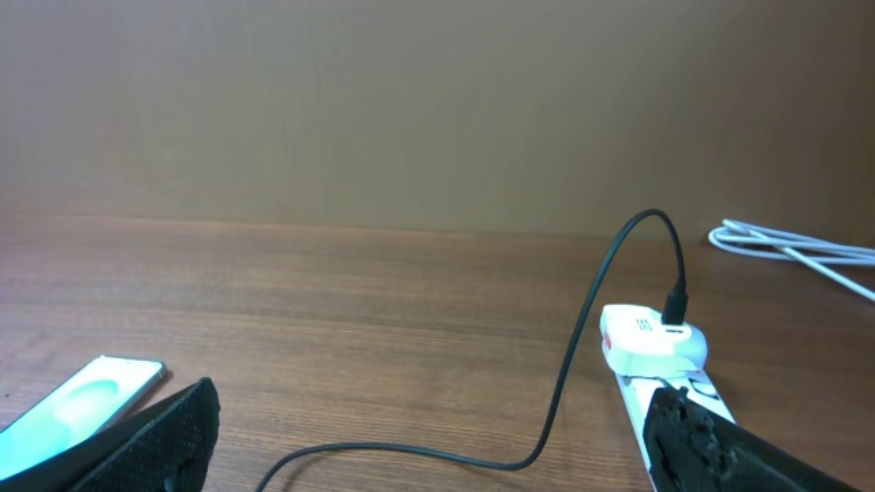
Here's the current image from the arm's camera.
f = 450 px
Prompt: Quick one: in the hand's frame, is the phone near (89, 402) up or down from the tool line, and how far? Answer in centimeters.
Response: Shift 17.5 centimeters down.

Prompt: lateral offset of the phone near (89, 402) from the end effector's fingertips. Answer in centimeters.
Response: 26.1 centimeters left, more or less.

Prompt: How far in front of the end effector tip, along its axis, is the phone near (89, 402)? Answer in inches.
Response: The phone near (89, 402) is 7.0 inches ahead.

